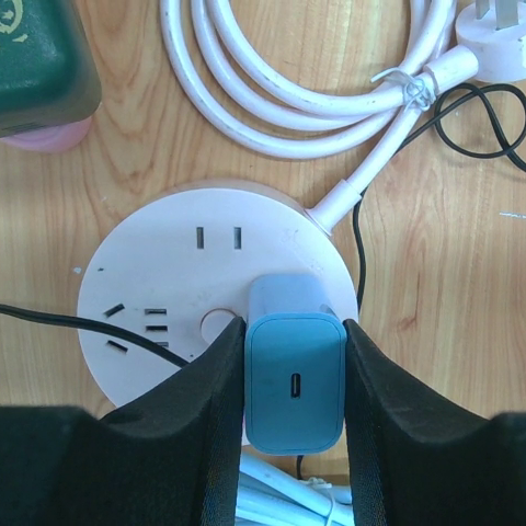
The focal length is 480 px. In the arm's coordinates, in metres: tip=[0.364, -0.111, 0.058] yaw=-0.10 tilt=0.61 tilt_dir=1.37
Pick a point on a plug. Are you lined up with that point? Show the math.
Plug: at (516, 33)
Where the gripper would land if it went straight down: (298, 326)
Gap right in the picture ≈ 0.069 m
Gap up in the picture ≈ 0.091 m
Picture right, in the arm's axes = (cos(yaw), sin(yaw)) = (cos(-0.10), sin(-0.10)) = (0.995, -0.100)
Picture up, in the arm's axes = (-sin(yaw), cos(yaw)) = (0.100, 0.995)
Move = gap right × picture right + gap up × picture up = 0.069 × (0.995, -0.100) + 0.091 × (0.100, 0.995) = (0.078, 0.084) m
Target = tip + move = (0.364, -0.111) + (0.078, 0.084) = (0.442, -0.027) m
Distance to move = √(0.078² + 0.084²) = 0.115 m
Lined up (within 0.02 m)? 0.115 ≥ 0.02, so no
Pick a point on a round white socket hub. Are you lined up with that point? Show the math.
Round white socket hub: at (226, 232)
Where the gripper would land if it went straight down: (298, 326)
Gap right in the picture ≈ -0.024 m
Gap up in the picture ≈ 0.027 m
Picture right, in the arm's axes = (cos(yaw), sin(yaw)) = (cos(-0.10), sin(-0.10)) = (0.995, -0.100)
Picture up, in the arm's axes = (-sin(yaw), cos(yaw)) = (0.100, 0.995)
Move = gap right × picture right + gap up × picture up = -0.024 × (0.995, -0.100) + 0.027 × (0.100, 0.995) = (-0.021, 0.029) m
Target = tip + move = (0.364, -0.111) + (-0.021, 0.029) = (0.343, -0.082) m
Distance to move = √((-0.021)² + 0.029²) = 0.036 m
Lined up (within 0.02 m)? 0.036 ≥ 0.02, so no
